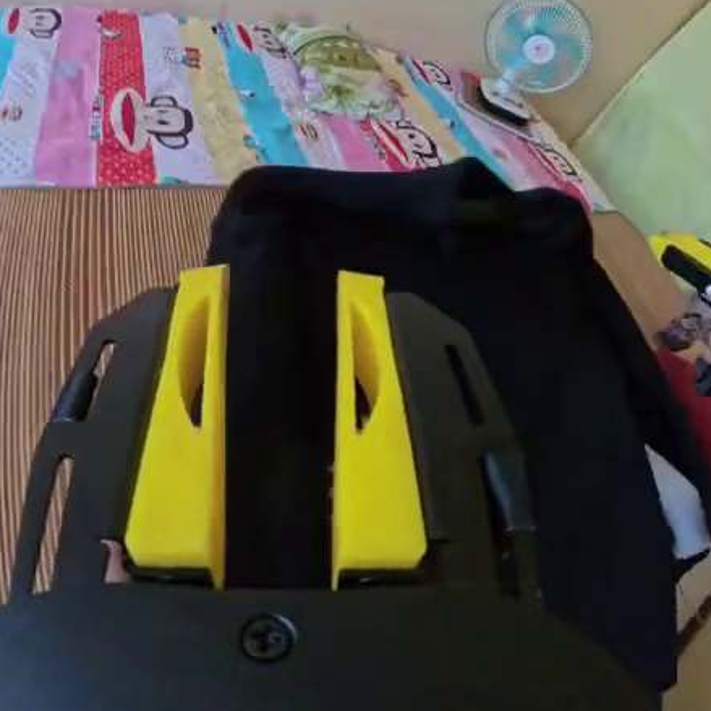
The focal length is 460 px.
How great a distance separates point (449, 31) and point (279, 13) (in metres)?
0.645

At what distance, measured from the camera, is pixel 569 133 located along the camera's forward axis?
2.104 metres

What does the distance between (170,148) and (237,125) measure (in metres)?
0.178

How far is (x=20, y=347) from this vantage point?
18.93 inches

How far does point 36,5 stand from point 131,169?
81.9 cm

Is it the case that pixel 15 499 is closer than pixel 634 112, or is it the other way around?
pixel 15 499

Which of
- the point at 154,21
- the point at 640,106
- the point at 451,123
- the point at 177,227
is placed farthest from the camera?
the point at 640,106

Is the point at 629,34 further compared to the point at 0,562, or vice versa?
the point at 629,34

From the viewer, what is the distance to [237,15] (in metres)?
1.099

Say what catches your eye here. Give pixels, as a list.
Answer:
- black thermal shirt [574,365]

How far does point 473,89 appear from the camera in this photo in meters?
1.493

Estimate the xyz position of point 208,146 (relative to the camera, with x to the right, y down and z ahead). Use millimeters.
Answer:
(-284, -406, 799)

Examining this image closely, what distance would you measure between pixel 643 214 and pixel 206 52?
2162 millimetres

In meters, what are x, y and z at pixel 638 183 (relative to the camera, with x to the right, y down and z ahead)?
(1.491, -0.808, 2.022)

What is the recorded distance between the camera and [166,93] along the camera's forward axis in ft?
2.732

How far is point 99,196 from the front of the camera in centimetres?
63.8

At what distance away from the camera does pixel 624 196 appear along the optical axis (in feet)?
6.887

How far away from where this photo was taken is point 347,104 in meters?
1.086
